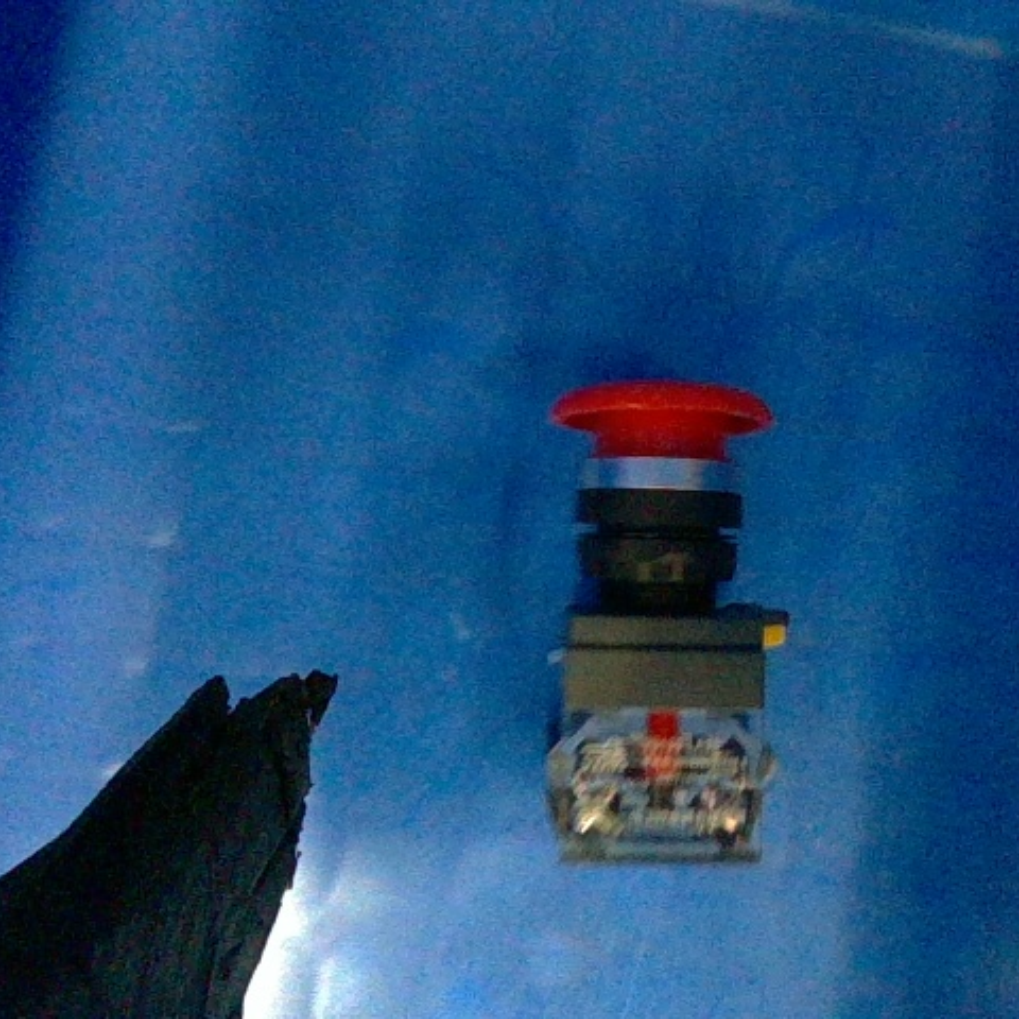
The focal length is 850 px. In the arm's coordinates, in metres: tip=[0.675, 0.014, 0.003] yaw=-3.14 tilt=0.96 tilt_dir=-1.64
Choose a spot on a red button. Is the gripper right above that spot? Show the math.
Red button: pixel (657, 616)
Going straight down, the gripper lands at: (611, 771)
Offset right in the picture ~ 0.007 m
Offset up in the picture ~ 0.027 m
Picture right, in the arm's axes = (cos(yaw), sin(yaw)) = (cos(-3.14), sin(-3.14)) = (-1.000, -0.002)
Picture up, in the arm's axes = (-sin(yaw), cos(yaw)) = (0.002, -1.000)
Move = offset right * picture right + offset up * picture up = 0.007 * (-1.000, -0.002) + 0.027 * (0.002, -1.000) = (-0.007, -0.027) m
New position = tip + move = (0.675, 0.014) + (-0.007, -0.027) = (0.668, -0.013) m
Length of the move = sqrt((-0.007)**2 + (-0.027)**2) = 0.028 m
Lined up (within 0.02 m)? 0.028 >= 0.02, so no
